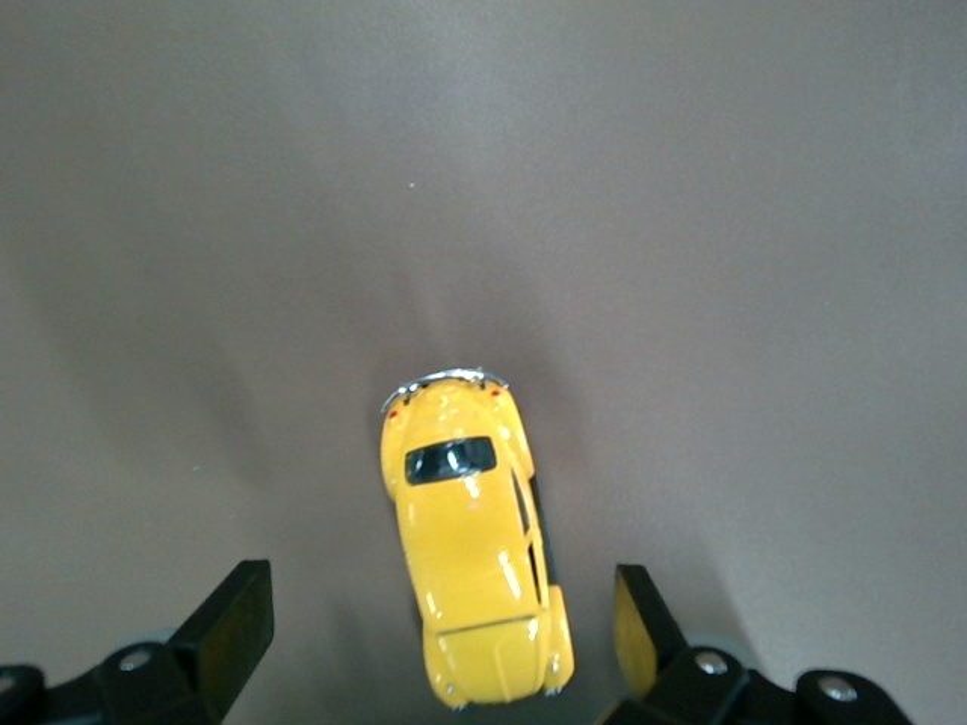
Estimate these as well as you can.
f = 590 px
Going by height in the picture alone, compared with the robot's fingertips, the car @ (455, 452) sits higher.
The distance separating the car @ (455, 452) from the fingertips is 35 millimetres.
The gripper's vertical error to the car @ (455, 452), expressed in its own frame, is 33 millimetres up.
